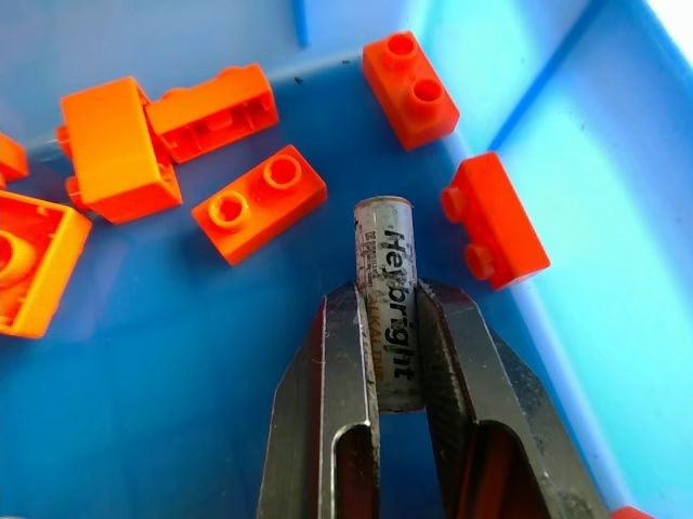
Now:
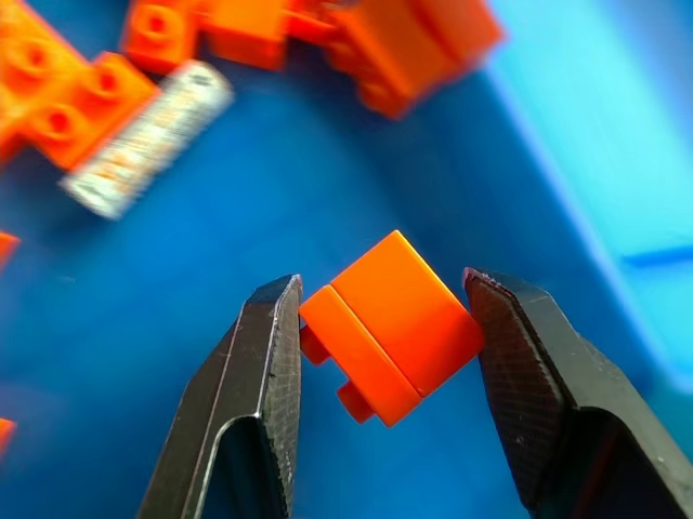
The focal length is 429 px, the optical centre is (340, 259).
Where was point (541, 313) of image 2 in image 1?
on the gripper
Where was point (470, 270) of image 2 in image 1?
on the gripper
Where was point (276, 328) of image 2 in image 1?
on the gripper
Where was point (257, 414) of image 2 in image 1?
on the gripper
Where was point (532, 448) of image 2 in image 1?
on the gripper
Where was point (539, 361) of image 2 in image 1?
on the gripper
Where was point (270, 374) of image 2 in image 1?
on the gripper
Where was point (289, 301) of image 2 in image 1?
on the gripper
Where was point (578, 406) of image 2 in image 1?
on the gripper
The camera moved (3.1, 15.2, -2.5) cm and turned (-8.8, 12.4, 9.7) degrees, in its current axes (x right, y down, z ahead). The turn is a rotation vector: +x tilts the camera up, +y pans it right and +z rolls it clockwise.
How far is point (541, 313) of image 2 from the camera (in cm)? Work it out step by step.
In image 1: it moves with the camera, so can't triangulate
Depth ≈ 7.3 cm
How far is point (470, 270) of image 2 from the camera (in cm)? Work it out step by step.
In image 1: it moves with the camera, so can't triangulate
Depth ≈ 10.5 cm
